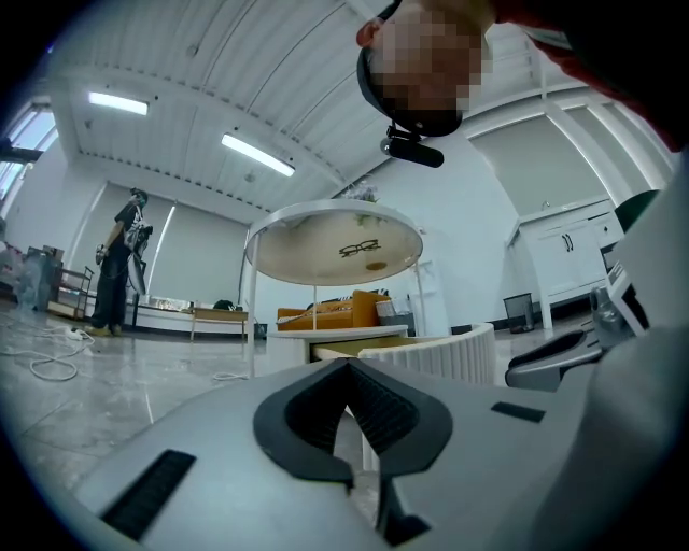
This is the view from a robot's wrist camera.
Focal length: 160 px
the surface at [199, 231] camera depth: 2.5 metres
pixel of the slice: slice not visible
